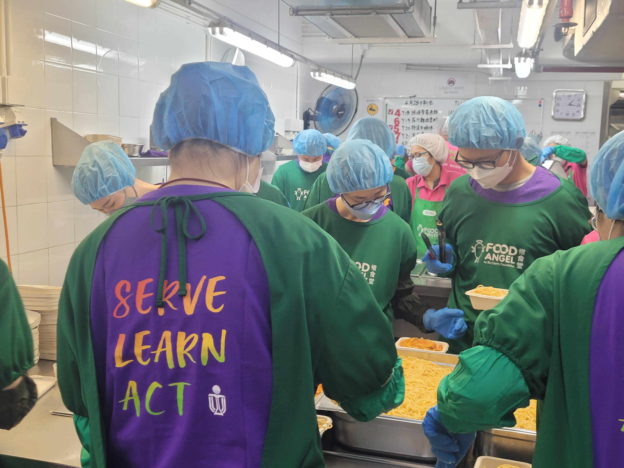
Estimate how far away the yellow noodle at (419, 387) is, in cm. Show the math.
Edge pixels: (426, 360), (412, 418)
Actual size ≈ 24.8 cm
Size in the image = sqrt((426 - 412)^2 + (418 - 360)^2) = 60 px
Focal length ≈ 540 px
Depth = focal length * actual size / size in the image = 540 * 24.8 / 60 = 223.2 cm
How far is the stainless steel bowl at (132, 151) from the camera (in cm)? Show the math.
Edge pixels: (121, 146), (143, 147)
Actual size ≈ 16.2 cm
Size in the image = sqrt((143 - 121)^2 + (147 - 146)^2) = 22 px
Depth = focal length * actual size / size in the image = 540 * 16.2 / 22 = 397.6 cm
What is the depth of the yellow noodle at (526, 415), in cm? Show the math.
Edge pixels: (530, 399), (530, 430)
Actual size ≈ 11.5 cm
Size in the image = 430 - 399 = 31 px
Depth = focal length * actual size / size in the image = 540 * 11.5 / 31 = 200.3 cm
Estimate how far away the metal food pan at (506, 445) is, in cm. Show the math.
Edge pixels: (475, 437), (535, 446)
Actual size ≈ 19.7 cm
Size in the image = sqrt((535 - 475)^2 + (446 - 437)^2) = 61 px
Depth = focal length * actual size / size in the image = 540 * 19.7 / 61 = 174.4 cm
